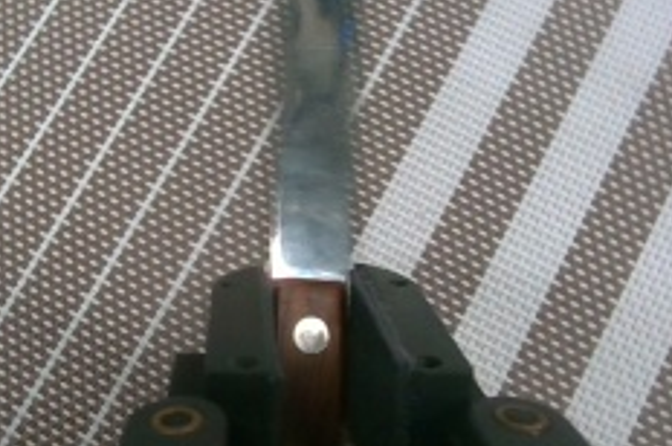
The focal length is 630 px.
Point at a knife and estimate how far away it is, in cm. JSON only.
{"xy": [308, 247], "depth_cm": 9.1}
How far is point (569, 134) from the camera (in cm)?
11.6
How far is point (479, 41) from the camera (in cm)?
12.0
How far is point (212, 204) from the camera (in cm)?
11.6
